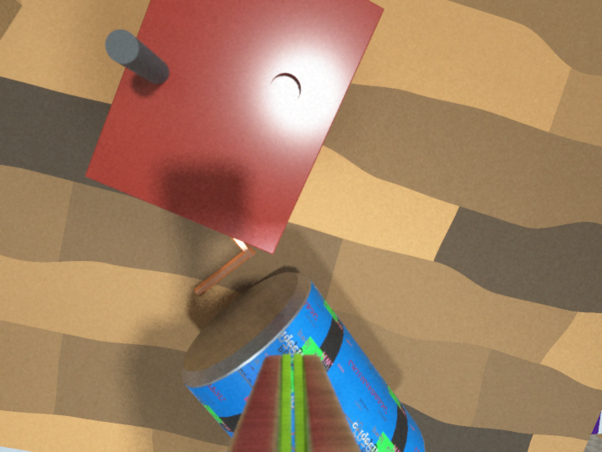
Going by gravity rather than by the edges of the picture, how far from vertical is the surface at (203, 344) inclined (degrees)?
0°
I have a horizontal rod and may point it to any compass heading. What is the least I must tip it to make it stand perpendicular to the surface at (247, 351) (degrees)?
43°
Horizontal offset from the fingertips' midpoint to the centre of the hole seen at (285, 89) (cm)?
7.8 cm
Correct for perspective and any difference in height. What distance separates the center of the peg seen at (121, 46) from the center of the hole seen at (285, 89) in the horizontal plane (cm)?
4.8 cm
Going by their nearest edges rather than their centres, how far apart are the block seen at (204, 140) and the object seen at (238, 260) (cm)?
0.8 cm
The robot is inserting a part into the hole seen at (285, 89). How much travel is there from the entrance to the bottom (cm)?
0.5 cm
